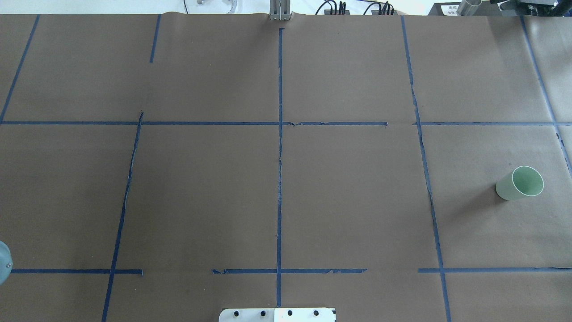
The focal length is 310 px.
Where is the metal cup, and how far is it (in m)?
(467, 7), 1.076 m
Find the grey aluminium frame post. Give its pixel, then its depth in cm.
(279, 10), 99.4 cm
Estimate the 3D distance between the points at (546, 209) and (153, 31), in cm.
124.7
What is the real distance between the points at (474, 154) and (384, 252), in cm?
38.4
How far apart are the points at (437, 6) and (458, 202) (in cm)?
71.9
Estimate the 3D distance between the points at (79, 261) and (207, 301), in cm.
32.9
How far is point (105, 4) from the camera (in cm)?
118.8
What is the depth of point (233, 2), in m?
1.176
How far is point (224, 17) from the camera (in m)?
1.028
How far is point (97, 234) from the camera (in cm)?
78.5
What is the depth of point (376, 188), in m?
0.826
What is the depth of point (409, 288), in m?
0.742
